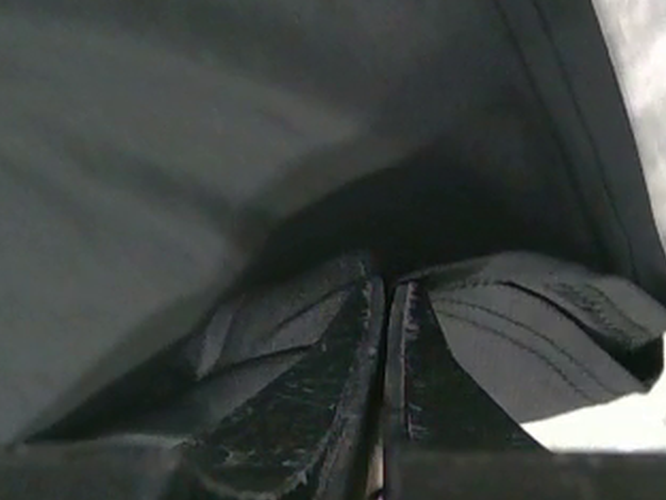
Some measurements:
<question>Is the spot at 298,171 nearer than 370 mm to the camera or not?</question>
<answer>Yes.</answer>
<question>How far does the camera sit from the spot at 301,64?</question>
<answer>174 mm.</answer>
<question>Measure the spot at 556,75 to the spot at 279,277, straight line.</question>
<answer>86 mm.</answer>
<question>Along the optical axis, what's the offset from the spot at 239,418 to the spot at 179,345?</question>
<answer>143 mm.</answer>
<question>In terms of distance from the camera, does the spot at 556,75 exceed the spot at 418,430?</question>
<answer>Yes.</answer>
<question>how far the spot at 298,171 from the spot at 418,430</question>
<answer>117 mm.</answer>
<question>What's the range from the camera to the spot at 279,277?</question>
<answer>216 mm.</answer>
